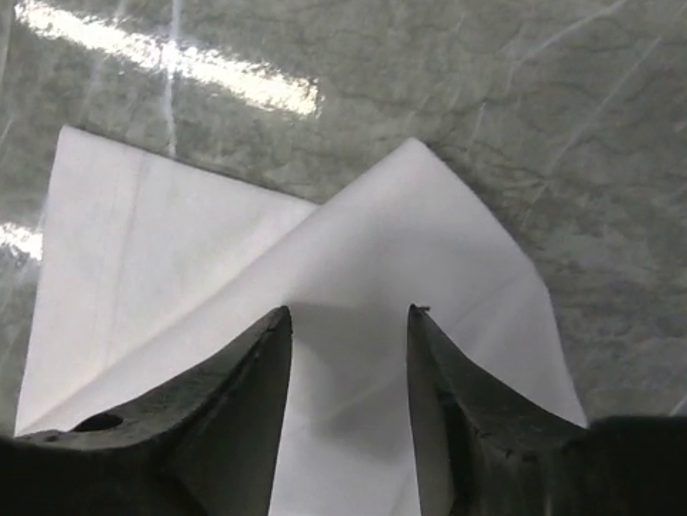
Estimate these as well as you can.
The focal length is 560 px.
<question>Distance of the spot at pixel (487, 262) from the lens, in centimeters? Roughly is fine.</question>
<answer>15</answer>
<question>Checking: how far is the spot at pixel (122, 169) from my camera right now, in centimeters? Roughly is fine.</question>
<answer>17</answer>
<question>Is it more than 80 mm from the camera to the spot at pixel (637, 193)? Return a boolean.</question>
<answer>True</answer>
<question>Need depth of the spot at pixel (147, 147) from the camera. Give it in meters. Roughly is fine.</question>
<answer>0.17</answer>
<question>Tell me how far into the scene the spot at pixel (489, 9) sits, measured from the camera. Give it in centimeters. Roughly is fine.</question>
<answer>15</answer>
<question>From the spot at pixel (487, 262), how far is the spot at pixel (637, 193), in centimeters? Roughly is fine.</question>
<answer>5</answer>
